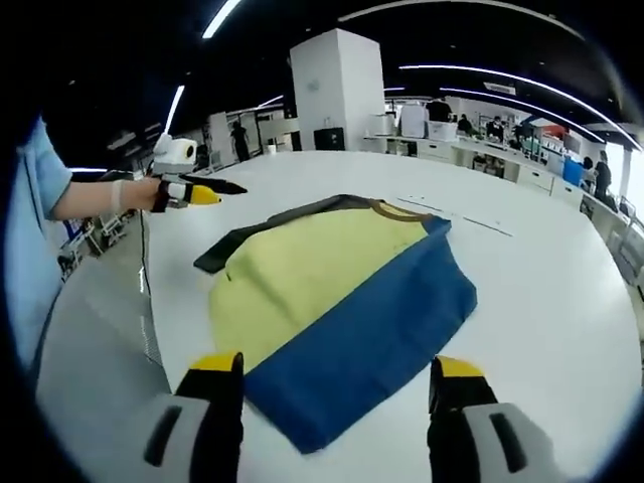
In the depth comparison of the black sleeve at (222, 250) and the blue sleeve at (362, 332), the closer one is the blue sleeve.
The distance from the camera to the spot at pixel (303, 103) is 2589 millimeters.
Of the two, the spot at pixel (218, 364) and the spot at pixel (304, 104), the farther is the spot at pixel (304, 104).
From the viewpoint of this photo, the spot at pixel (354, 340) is 183 millimeters away.
